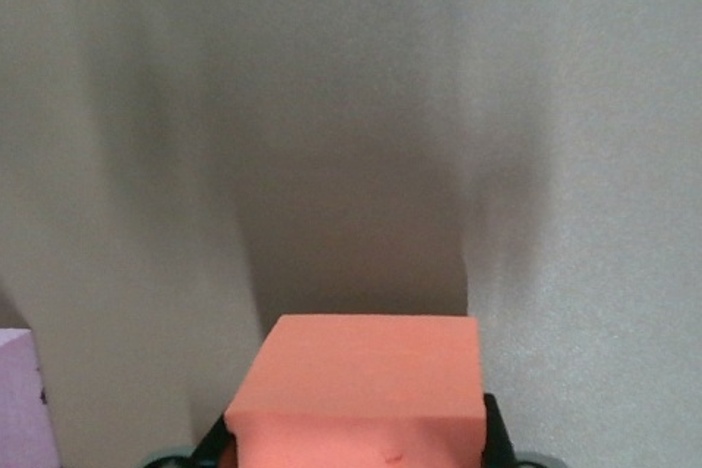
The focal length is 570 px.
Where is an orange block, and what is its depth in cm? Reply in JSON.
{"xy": [356, 414], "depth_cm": 12.3}
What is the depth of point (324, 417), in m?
0.12
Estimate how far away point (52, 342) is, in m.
0.21
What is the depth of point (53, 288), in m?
0.20
